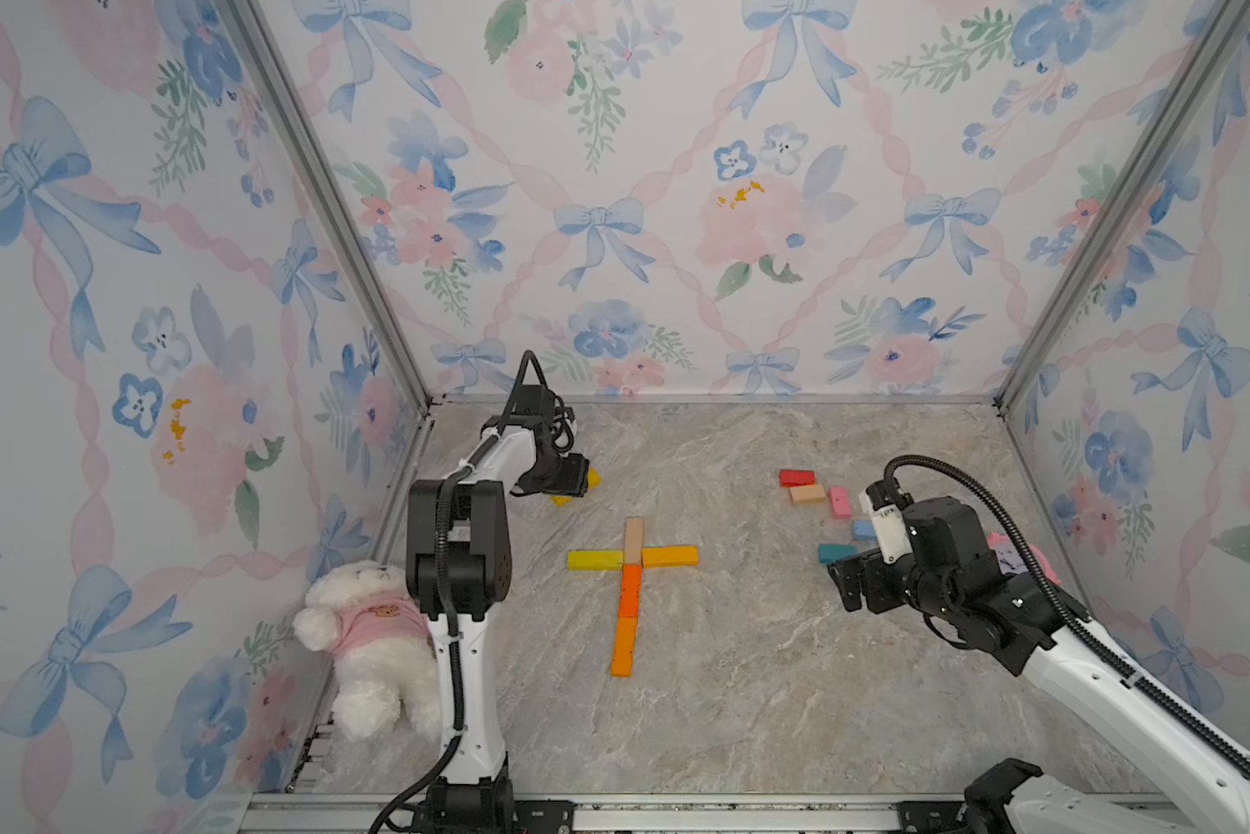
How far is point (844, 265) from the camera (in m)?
1.036
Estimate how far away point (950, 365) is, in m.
1.200
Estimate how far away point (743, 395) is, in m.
1.267
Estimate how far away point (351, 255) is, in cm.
97.2
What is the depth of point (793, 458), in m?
1.134
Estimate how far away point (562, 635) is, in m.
0.921
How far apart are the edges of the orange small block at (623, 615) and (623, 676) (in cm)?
8.9
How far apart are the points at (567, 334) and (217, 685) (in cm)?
74.1
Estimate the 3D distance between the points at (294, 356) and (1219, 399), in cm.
124.1
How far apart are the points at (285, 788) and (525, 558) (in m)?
0.439
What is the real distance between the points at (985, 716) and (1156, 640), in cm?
27.8
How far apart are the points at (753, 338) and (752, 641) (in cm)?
55.8
